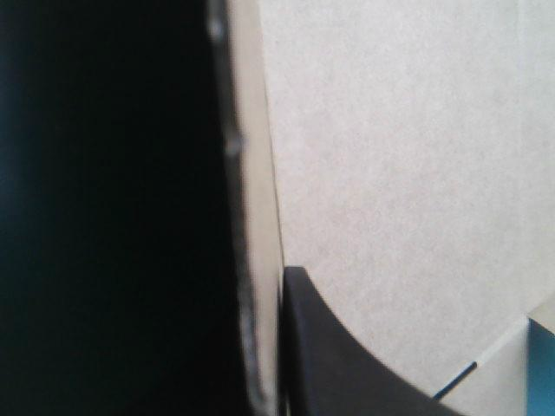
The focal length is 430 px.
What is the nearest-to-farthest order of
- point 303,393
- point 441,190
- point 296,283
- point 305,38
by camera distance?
point 303,393, point 296,283, point 305,38, point 441,190

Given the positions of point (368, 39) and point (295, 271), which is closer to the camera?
point (295, 271)

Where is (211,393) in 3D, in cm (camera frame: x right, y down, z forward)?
(-0.9, 3.0, 6.4)

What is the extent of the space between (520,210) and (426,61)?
114 mm

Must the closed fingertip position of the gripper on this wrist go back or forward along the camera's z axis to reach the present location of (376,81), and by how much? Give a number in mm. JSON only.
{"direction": "forward", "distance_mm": 46}

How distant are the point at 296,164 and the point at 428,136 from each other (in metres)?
0.072

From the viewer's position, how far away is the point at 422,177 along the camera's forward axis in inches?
7.42

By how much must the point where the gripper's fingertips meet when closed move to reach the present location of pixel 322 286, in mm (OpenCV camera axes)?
(17, 7, 44)

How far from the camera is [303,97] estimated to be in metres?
0.147

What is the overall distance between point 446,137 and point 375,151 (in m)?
0.045

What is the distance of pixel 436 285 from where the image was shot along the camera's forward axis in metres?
0.204

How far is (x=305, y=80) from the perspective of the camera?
14.7cm

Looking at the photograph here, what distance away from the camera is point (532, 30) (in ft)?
0.733

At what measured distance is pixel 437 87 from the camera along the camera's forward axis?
186 millimetres

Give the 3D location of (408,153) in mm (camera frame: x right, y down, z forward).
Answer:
(57, -14, 181)

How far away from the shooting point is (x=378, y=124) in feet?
0.555

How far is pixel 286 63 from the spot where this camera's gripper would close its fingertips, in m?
0.076

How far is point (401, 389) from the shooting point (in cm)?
6.4

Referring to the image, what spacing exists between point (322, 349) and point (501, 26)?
0.642 feet

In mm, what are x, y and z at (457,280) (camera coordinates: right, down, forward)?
(90, 46, 213)

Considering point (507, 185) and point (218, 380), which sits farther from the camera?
point (507, 185)

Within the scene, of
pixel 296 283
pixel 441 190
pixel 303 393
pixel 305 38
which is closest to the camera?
pixel 303 393

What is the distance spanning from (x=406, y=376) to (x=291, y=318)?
0.136 metres

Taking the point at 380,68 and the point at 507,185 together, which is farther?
the point at 507,185

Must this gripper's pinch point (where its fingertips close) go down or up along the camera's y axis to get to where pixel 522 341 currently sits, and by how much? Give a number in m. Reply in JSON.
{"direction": "down", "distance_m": 0.061}

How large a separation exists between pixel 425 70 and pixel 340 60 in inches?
1.88

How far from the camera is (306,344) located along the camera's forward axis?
0.079 metres
